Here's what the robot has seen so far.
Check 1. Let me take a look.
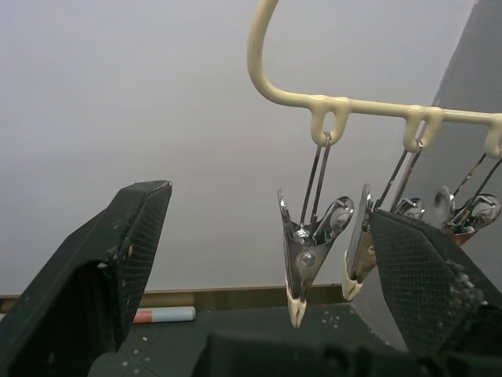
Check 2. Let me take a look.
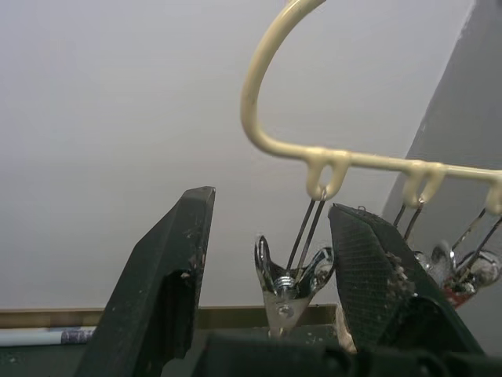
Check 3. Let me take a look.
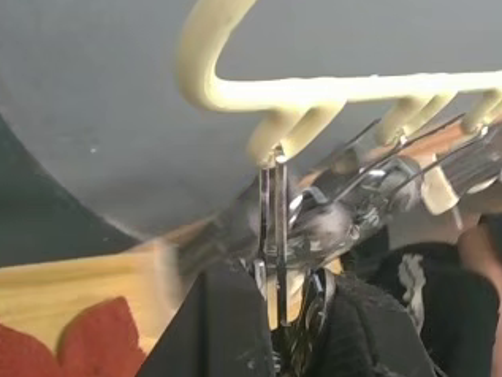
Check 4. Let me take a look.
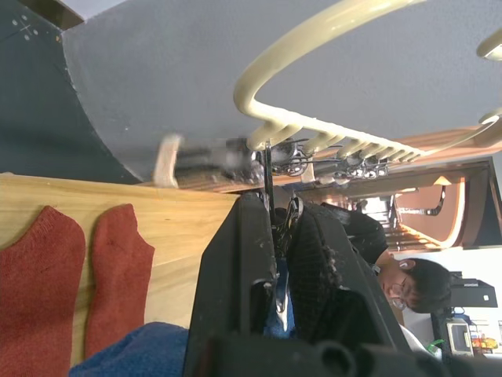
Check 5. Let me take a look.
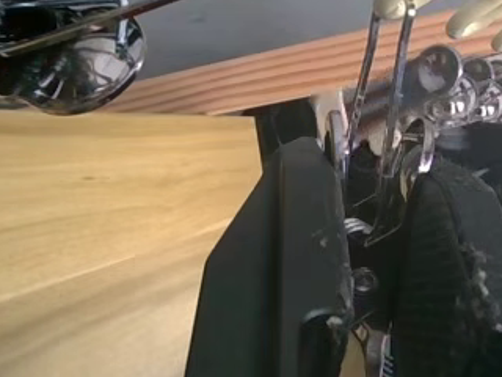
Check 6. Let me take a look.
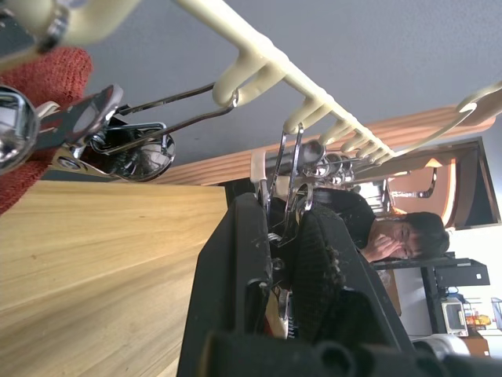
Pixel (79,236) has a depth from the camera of 320 mm.
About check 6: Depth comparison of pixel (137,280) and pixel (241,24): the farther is pixel (137,280).
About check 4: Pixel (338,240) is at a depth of 73 mm.
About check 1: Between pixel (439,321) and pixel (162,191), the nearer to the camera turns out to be pixel (439,321).
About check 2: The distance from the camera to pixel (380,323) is 68 mm.
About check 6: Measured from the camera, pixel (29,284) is 267 mm away.
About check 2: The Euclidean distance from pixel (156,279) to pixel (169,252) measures 7 mm.
